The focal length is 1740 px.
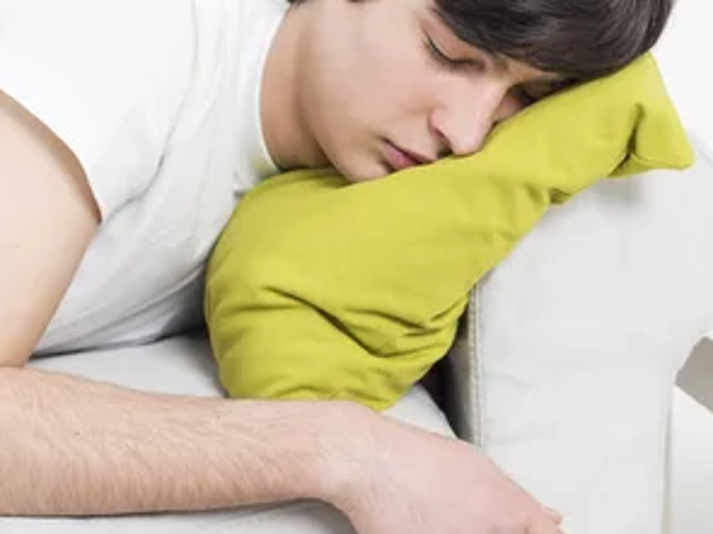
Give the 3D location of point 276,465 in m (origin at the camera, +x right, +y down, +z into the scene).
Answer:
(-0.05, 0.13, 1.14)

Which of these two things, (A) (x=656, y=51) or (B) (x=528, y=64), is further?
(A) (x=656, y=51)

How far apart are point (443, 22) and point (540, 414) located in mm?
294

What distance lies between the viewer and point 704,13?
229 centimetres

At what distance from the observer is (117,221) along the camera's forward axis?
1.33 metres

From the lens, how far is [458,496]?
3.77ft

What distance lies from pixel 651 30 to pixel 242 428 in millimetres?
437

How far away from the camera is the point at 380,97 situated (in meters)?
1.30

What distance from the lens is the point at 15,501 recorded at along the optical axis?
1.15m

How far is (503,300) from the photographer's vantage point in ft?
4.22

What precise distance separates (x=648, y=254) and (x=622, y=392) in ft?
0.34

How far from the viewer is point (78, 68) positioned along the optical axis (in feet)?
4.04

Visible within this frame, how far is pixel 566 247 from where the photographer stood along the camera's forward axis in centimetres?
128

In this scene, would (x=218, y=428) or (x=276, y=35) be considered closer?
(x=218, y=428)

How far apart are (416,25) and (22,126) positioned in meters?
0.30

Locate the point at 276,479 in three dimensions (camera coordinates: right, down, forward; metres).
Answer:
(-0.05, 0.14, 1.14)

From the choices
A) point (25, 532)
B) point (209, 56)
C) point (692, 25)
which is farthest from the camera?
point (692, 25)

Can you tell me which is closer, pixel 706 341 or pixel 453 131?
pixel 453 131

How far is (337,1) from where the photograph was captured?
135 cm

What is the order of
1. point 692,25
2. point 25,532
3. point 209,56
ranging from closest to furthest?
point 25,532 < point 209,56 < point 692,25

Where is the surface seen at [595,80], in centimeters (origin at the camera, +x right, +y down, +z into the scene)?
(18, -14, 130)

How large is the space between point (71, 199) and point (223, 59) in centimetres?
21

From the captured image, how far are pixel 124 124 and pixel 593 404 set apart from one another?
1.30 feet
